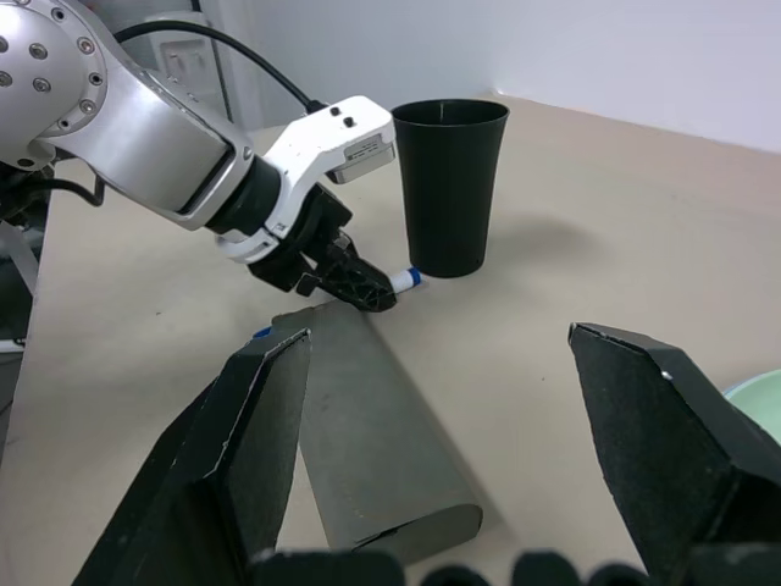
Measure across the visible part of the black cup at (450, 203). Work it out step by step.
Physical span ~ 12.5 cm
Edge pixels: (450, 100), (450, 276)
Span in the image = 276 - 100 = 176 px
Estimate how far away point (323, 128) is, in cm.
25.7
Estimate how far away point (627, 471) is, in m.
0.08
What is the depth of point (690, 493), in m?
0.06
